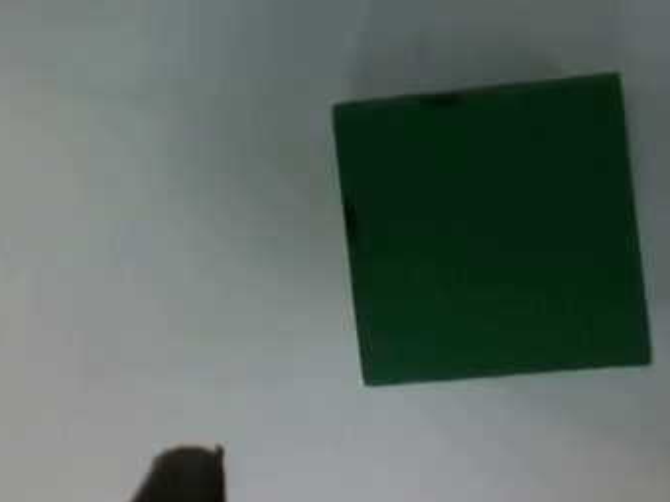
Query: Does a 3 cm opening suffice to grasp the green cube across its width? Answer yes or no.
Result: no
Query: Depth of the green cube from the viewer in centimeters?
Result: 20.2 cm
